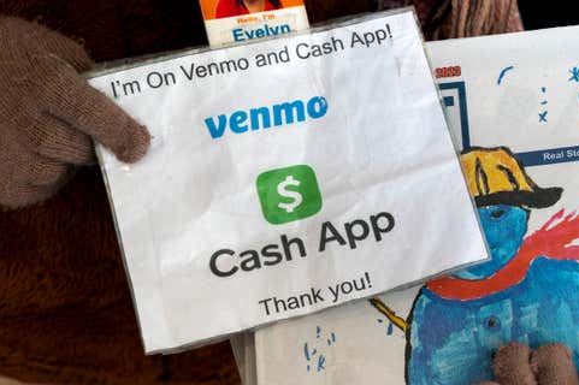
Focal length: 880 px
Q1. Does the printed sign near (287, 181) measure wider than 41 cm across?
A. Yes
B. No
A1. B.

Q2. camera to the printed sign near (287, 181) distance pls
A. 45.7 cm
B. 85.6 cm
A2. A.

